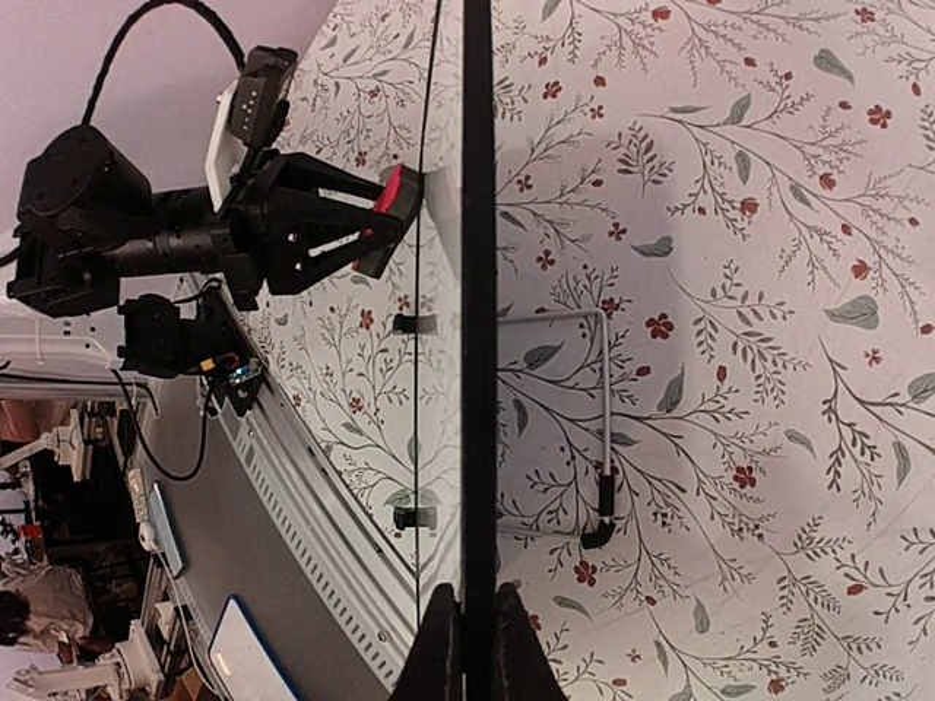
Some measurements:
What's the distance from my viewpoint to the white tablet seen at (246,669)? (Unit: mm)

544 millimetres

